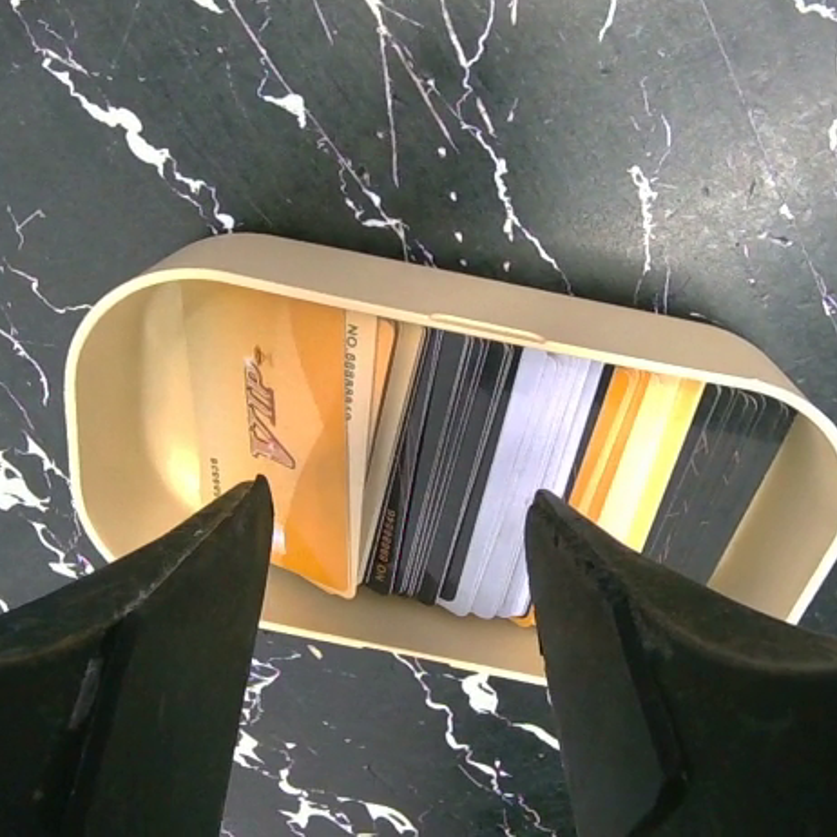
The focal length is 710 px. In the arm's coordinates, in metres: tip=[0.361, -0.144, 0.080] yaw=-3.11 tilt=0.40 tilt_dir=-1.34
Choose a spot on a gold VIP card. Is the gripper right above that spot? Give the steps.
Gold VIP card: pixel (265, 352)
Where the gripper would land: (408, 421)
Gap right in the image ≈ -0.037 m
Gap up in the image ≈ 0.015 m
Image right, in the arm's axes = (cos(yaw), sin(yaw)) = (cos(-3.11), sin(-3.11)) = (-1.000, -0.032)
Image up, in the arm's axes = (-sin(yaw), cos(yaw)) = (0.032, -1.000)
Move = gap right · image right + gap up · image up = -0.037 · (-1.000, -0.032) + 0.015 · (0.032, -1.000) = (0.037, -0.014) m
New position = tip + move = (0.361, -0.144) + (0.037, -0.014) = (0.398, -0.158) m
Length of the move = √(0.037² + (-0.014)²) = 0.040 m
Lined up (within 0.02 m)? 0.040 ≥ 0.02, so no
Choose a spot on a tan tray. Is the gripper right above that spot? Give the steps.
Tan tray: pixel (129, 383)
Where the gripper would land: (408, 421)
Gap right in the image ≈ -0.079 m
Gap up in the image ≈ 0.000 m
Image right, in the arm's axes = (cos(yaw), sin(yaw)) = (cos(-3.11), sin(-3.11)) = (-1.000, -0.032)
Image up, in the arm's axes = (-sin(yaw), cos(yaw)) = (0.032, -1.000)
Move = gap right · image right + gap up · image up = -0.079 · (-1.000, -0.032) + 0.000 · (0.032, -1.000) = (0.079, 0.003) m
New position = tip + move = (0.361, -0.144) + (0.079, 0.003) = (0.440, -0.141) m
Length of the move = √(0.079² + 0.003²) = 0.079 m
Lined up (within 0.02 m)? 0.079 ≥ 0.02, so no
